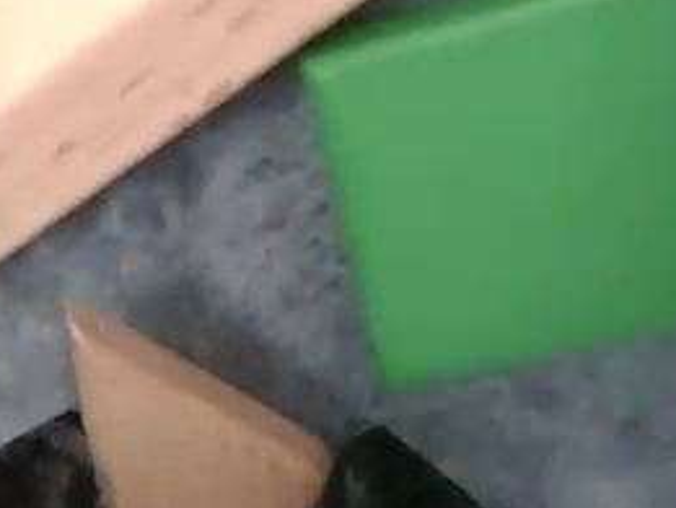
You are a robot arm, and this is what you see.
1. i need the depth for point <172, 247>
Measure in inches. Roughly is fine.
5 in
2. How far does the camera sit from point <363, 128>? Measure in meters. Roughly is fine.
0.11 m
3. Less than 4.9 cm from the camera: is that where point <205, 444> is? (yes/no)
no
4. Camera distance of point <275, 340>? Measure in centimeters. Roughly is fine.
12 cm
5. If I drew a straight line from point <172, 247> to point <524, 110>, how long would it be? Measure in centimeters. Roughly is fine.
4 cm
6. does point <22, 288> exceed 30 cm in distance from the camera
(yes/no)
no
